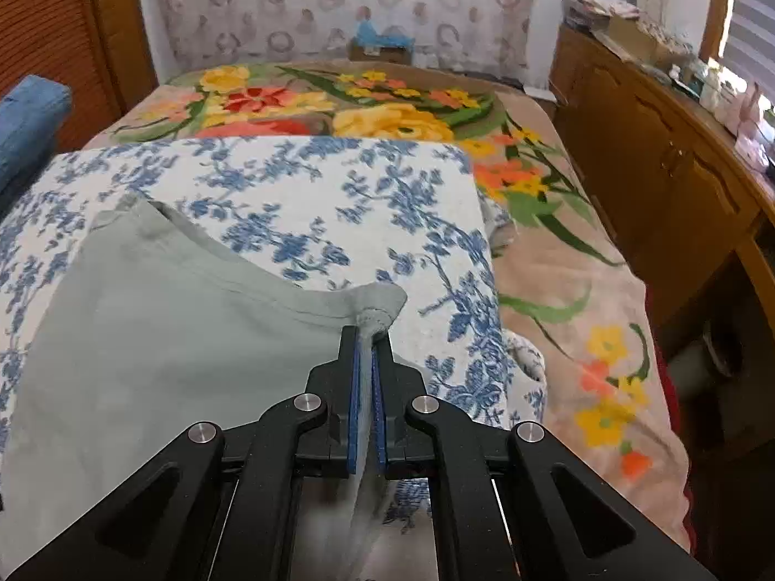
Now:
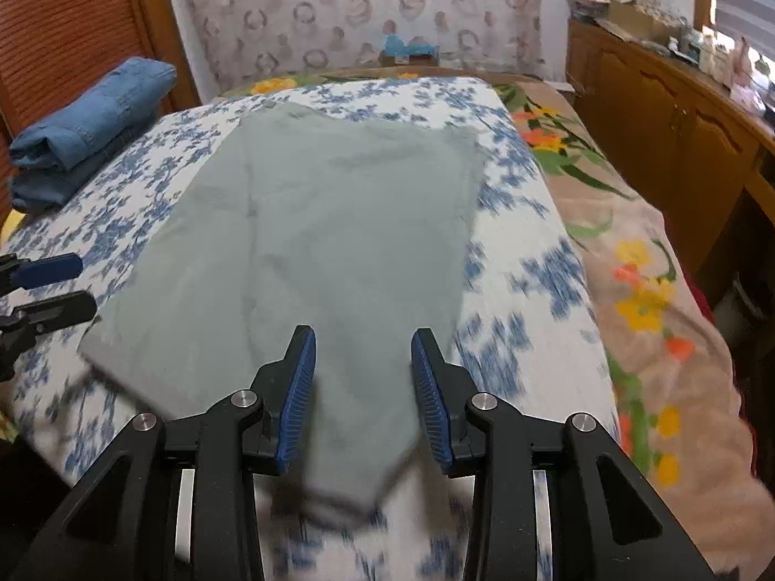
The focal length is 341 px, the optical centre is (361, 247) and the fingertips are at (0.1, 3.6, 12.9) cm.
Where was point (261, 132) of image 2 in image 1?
[108, 261]
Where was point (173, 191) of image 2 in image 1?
[24, 340]
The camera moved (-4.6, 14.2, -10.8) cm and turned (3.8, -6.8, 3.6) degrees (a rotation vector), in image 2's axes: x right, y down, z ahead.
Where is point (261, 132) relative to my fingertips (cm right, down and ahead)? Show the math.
Match in image 1: (108, 261)
Lens distortion: too large to triangulate
Estimated depth ≈ 30.2 cm
Right of the camera ≈ -9.5 cm
Down from the camera ≈ -11.0 cm
From the fingertips = (right, down, depth) - fingertips = (-9.5, -11.0, 30.2) - (0.1, 3.6, 12.9) = (-9.6, -14.6, 17.3) cm
If I closed now, would that point be between the fingertips? no
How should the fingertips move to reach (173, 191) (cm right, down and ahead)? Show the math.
Match in image 1: (24, 340)
Lens distortion: too large to triangulate
Estimated depth ≈ 27.4 cm
Right of the camera ≈ -17.1 cm
Down from the camera ≈ -5.1 cm
From the fingertips = (right, down, depth) - fingertips = (-17.1, -5.1, 27.4) - (0.1, 3.6, 12.9) = (-17.2, -8.7, 14.5) cm
If I closed now, would that point be between the fingertips? no
